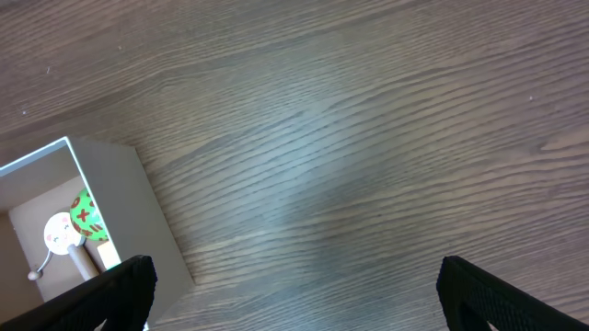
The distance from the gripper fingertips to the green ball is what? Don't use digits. twenty-nine centimetres
